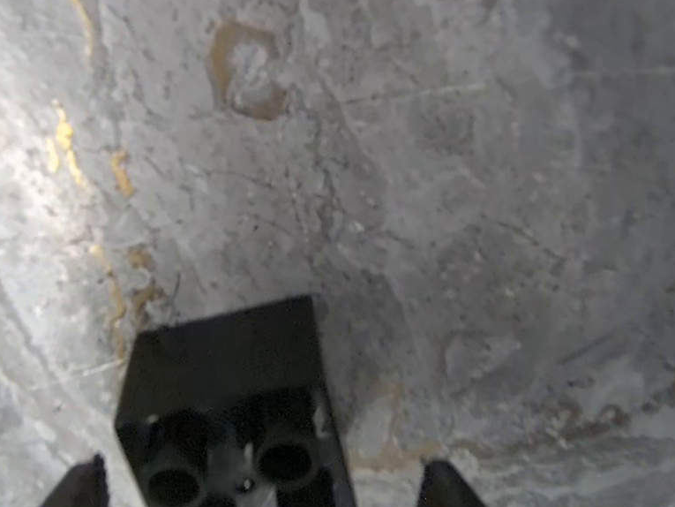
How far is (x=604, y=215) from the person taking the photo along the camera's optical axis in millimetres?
104

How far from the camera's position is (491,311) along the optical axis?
0.109m

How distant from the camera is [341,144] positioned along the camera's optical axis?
90mm

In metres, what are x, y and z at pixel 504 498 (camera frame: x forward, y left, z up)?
(0.133, -0.032, -0.045)

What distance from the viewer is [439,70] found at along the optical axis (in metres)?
0.087

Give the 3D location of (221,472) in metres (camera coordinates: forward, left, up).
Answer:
(0.095, 0.019, -0.030)

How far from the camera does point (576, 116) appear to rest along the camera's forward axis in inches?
3.70

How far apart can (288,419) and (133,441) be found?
0.024 metres

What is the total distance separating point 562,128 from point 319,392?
5.3 centimetres

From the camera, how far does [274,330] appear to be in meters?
0.096

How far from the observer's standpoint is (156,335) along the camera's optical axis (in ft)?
0.325

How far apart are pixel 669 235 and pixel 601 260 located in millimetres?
12

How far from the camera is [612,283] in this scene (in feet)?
0.363

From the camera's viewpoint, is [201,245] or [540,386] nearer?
[201,245]

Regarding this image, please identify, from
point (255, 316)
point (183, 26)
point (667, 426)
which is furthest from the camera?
point (667, 426)

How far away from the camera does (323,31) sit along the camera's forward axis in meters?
0.081

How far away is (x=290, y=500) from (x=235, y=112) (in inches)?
2.18

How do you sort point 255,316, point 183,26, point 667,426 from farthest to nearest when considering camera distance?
1. point 667,426
2. point 255,316
3. point 183,26

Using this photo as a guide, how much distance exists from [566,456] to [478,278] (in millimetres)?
45

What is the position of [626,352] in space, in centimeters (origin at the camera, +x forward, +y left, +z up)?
(11.9, -5.2, -1.6)

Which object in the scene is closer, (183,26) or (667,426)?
(183,26)

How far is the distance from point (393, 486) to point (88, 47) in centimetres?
9.6

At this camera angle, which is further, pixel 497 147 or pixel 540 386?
pixel 540 386
